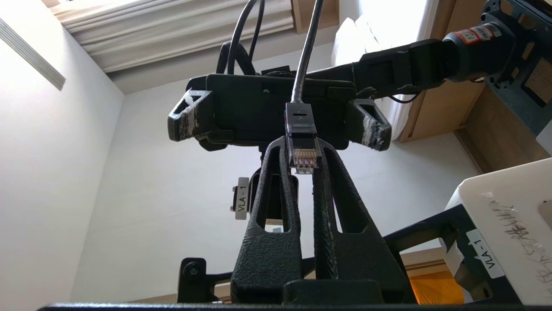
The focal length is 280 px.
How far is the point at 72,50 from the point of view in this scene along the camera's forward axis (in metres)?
2.070

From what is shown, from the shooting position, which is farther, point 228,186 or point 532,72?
point 228,186

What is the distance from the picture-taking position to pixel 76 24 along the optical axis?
2.059m

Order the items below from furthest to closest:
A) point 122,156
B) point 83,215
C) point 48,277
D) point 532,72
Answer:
point 122,156
point 83,215
point 48,277
point 532,72

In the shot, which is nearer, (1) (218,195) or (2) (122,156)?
(1) (218,195)

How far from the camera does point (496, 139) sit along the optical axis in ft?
4.744

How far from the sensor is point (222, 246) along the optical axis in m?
1.529

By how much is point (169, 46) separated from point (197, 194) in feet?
4.239

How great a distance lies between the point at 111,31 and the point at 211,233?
173.4cm

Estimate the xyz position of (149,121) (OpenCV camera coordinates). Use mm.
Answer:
(-1024, -283, 2267)

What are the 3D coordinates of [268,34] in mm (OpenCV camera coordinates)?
(-61, -1008, 2321)

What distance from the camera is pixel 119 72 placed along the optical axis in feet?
7.861

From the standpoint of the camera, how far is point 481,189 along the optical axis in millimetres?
259

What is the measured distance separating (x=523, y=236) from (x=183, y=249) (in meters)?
1.591

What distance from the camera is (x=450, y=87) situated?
1.391 meters

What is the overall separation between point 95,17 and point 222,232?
1.828 meters

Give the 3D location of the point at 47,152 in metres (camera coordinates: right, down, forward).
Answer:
(-1.376, -0.022, 1.671)

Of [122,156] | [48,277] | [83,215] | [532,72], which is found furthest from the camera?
[122,156]

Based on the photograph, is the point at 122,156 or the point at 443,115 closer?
the point at 443,115

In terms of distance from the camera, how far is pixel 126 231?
171.8cm

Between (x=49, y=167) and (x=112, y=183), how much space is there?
0.386m

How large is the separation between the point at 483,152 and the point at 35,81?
8.861ft

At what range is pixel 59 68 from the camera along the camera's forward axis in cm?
191.4
